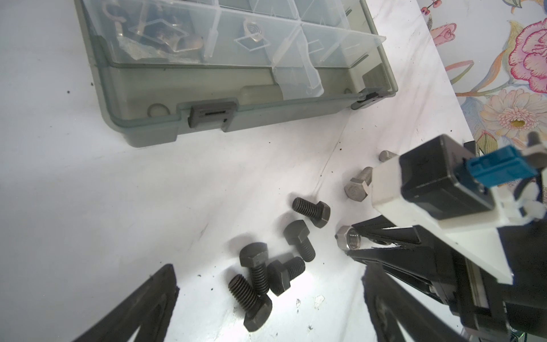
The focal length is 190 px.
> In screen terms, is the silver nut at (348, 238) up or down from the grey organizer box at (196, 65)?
down
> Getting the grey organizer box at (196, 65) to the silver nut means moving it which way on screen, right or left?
right
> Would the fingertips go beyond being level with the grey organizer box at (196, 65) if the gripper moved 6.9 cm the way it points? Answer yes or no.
no
